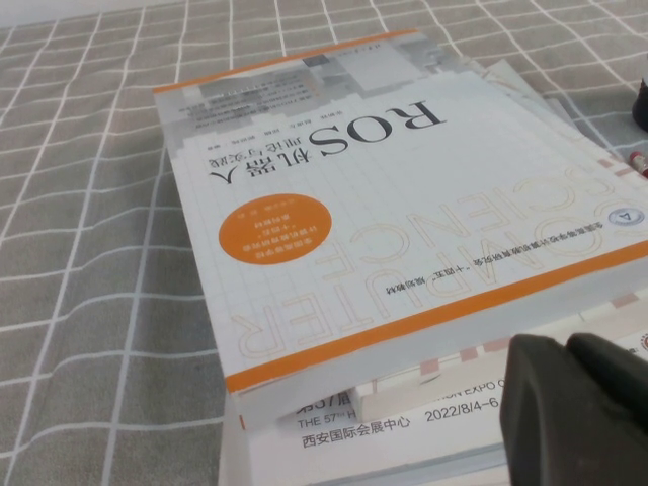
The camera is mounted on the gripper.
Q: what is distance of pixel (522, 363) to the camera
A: 10.2 centimeters
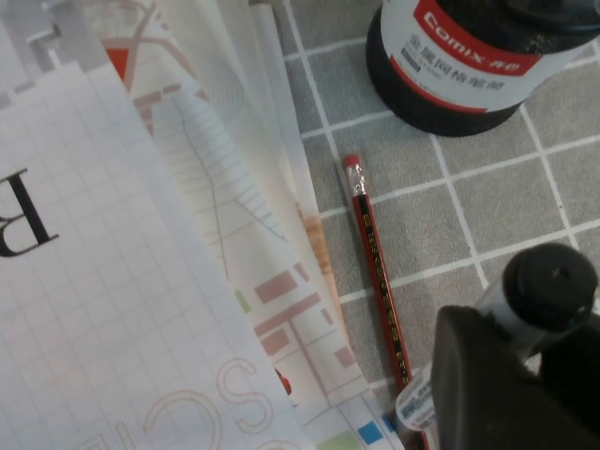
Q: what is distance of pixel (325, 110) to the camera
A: 26.6 centimeters
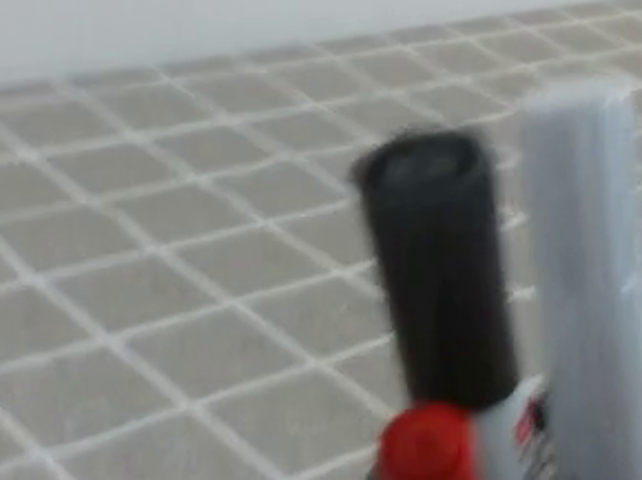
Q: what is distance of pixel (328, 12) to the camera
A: 65.6 centimeters
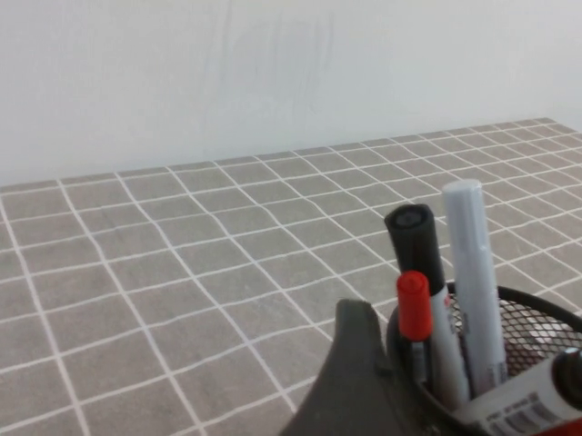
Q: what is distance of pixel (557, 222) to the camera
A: 52.2 centimeters
